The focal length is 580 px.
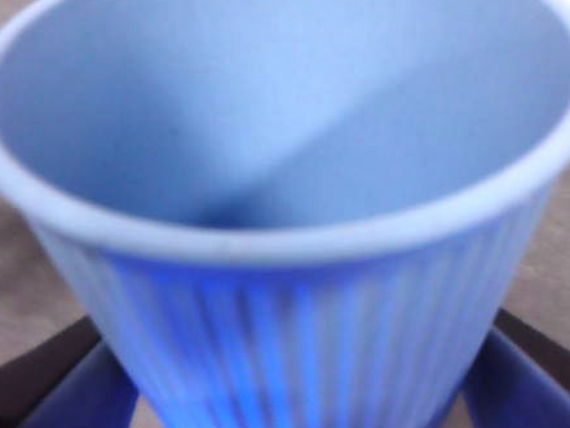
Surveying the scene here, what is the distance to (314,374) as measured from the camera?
70 mm

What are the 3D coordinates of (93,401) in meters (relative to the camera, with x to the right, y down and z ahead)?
(-0.030, 0.030, 0.096)

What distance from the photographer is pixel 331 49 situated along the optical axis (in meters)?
0.12

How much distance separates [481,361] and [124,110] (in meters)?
0.08

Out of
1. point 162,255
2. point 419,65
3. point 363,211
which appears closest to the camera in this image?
point 162,255

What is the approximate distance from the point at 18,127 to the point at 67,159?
0.01 metres

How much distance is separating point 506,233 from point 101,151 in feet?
0.24

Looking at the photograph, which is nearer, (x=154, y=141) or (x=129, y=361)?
(x=129, y=361)

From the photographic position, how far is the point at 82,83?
0.10m

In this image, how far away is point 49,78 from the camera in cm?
9.2

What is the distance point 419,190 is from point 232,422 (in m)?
0.07

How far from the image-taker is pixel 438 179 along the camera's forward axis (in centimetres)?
11.4

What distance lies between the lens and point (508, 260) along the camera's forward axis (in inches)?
2.75

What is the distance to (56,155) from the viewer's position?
0.09m

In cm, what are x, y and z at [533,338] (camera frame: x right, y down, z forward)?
(4.3, 2.1, 10.1)

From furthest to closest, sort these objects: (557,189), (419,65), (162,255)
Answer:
(557,189) > (419,65) > (162,255)

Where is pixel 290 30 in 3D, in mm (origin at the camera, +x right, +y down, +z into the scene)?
(1, -37, 115)

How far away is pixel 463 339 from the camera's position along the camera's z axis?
0.256ft

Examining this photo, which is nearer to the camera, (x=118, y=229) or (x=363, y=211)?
(x=118, y=229)

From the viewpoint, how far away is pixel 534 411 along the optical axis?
89 millimetres

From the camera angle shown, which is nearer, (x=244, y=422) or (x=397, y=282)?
(x=397, y=282)

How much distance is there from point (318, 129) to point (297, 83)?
0.01 metres
